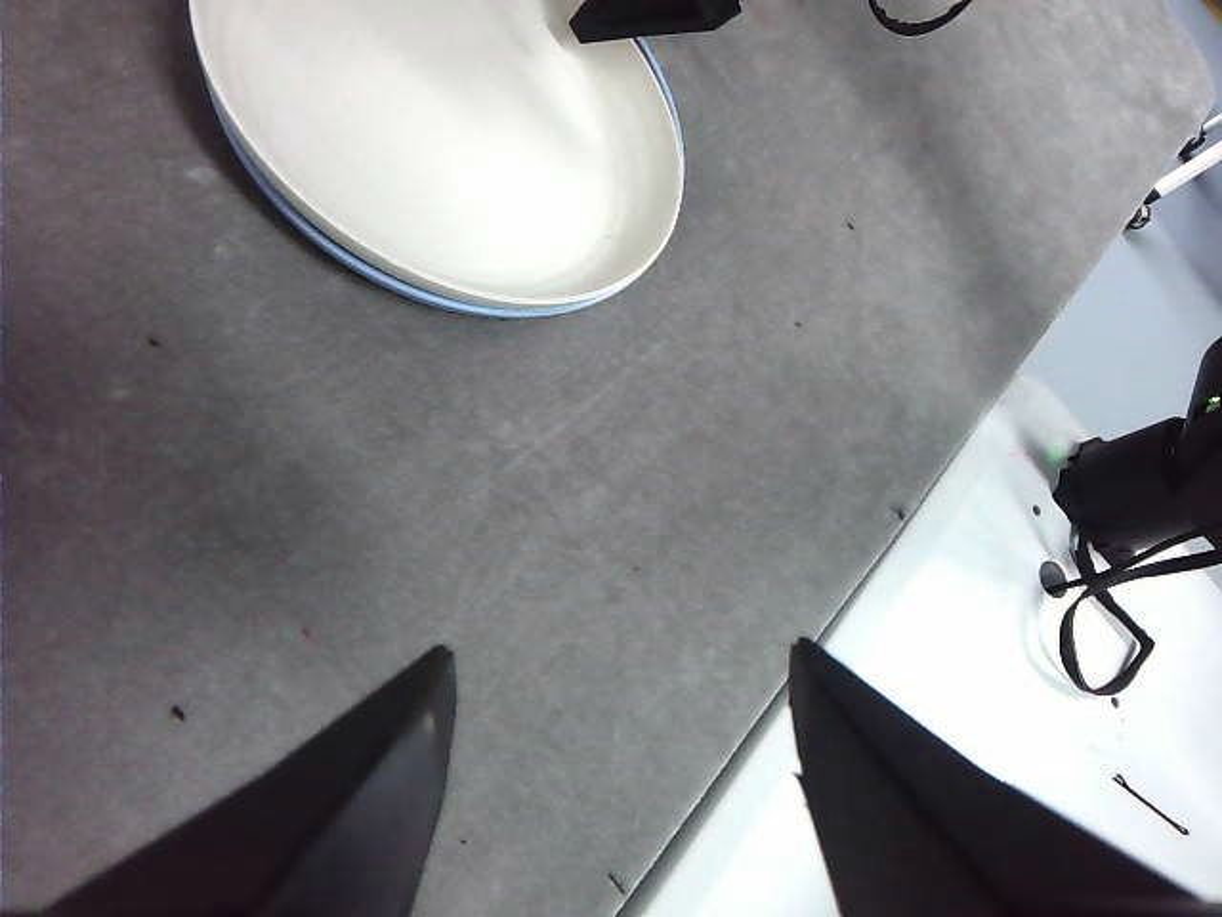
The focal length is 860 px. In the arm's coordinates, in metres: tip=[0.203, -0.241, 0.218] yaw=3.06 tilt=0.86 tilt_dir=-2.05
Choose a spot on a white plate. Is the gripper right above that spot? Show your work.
White plate: at (489, 161)
Where the gripper would land: (385, 772)
Offset right in the picture: about 0.014 m
Offset up in the picture: about 0.248 m
Picture right, in the arm's axes = (cos(yaw), sin(yaw)) = (cos(3.06), sin(3.06)) = (-0.997, 0.082)
Picture up, in the arm's axes = (-sin(yaw), cos(yaw)) = (-0.082, -0.997)
Move = offset right * picture right + offset up * picture up = 0.014 * (-0.997, 0.082) + 0.248 * (-0.082, -0.997) = (-0.034, -0.246) m
Goal = tip + move = (0.203, -0.241) + (-0.034, -0.246) = (0.169, -0.487) m
Length of the move = sqrt((-0.034)^2 + (-0.246)^2) = 0.248 m
Lined up (within 0.02 m)? 0.248 >= 0.02, so no
